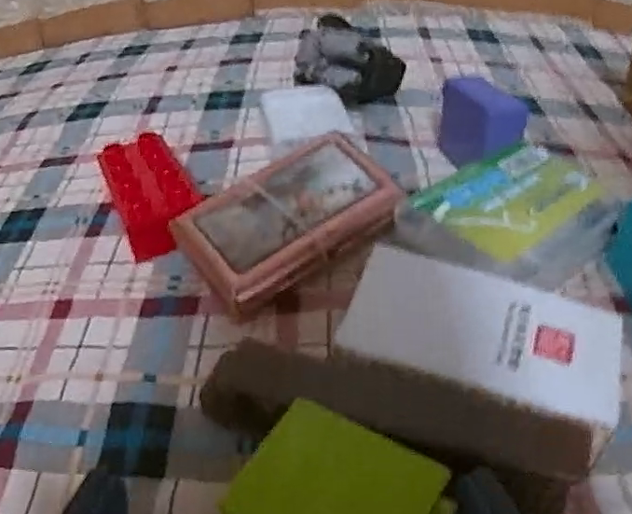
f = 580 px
**Question:** How far is pixel (375, 278) from me, looking through this camera?
**Answer:** The depth is 6.2 inches.

**Question:** In this image, is the red brick near (150, 195) over 12 inches away from the camera?
**Answer:** no

**Question:** The red stamp near (554, 343): more than 2 inches from the lens or not?
**Answer:** yes

**Question:** distance from camera to the green-and-white packet near (509, 200)?
**Answer:** Looks like 7.4 inches.

